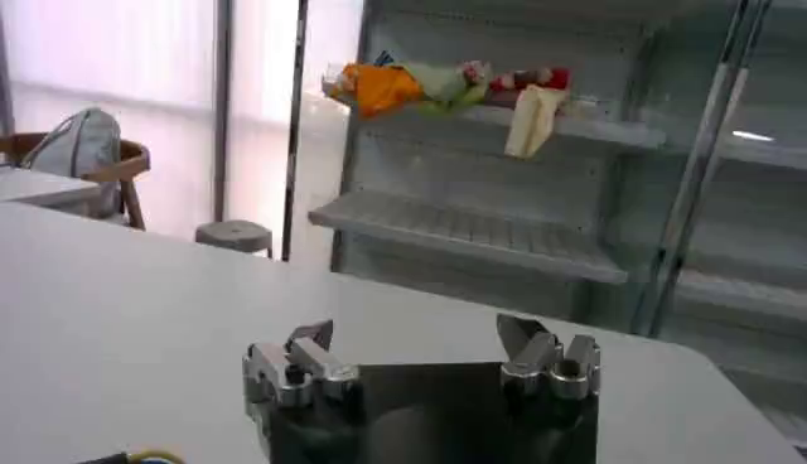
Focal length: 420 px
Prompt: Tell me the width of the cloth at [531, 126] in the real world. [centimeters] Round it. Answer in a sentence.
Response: The cloth at [531, 126] is roughly 11 cm across.

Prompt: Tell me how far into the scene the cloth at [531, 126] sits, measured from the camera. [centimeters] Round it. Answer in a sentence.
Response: The camera is separated from the cloth at [531, 126] by 105 cm.

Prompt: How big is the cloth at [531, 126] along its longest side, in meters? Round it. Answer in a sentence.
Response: The real-world length of the cloth at [531, 126] comes to approximately 0.18 m.

